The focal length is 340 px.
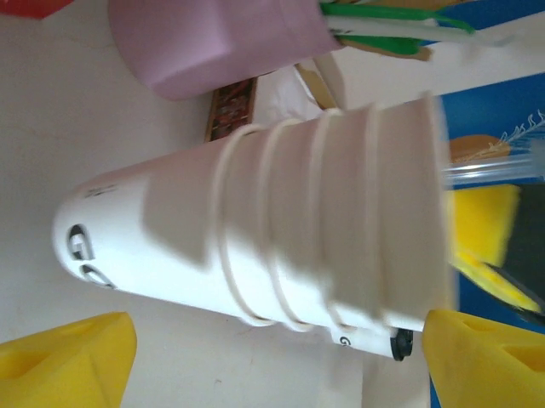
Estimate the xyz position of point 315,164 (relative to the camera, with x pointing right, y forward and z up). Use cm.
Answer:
(1.3, 10.6, 1.2)

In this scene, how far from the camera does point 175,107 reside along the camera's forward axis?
305 mm

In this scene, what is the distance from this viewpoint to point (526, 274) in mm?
128

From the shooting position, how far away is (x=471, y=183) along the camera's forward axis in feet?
2.712

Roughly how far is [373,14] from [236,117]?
16.1 centimetres

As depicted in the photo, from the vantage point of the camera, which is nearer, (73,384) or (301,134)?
(73,384)

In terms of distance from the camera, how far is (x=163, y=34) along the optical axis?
0.238 metres

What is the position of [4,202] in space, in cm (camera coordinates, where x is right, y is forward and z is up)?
(-15.0, 18.5, 0.0)

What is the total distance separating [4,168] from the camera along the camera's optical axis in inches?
7.32

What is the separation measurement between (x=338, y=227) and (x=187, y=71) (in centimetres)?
20.9

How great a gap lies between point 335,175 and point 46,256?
0.619 ft

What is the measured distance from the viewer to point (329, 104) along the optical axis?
1.668ft

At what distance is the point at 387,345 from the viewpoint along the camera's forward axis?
0.513 meters

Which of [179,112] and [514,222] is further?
[179,112]

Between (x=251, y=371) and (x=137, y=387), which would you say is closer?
(x=137, y=387)

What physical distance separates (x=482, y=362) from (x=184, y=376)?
0.899ft

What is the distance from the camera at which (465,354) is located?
0.075 meters

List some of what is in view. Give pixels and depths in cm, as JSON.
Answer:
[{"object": "cup", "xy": [375, 342], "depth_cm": 52.4}]
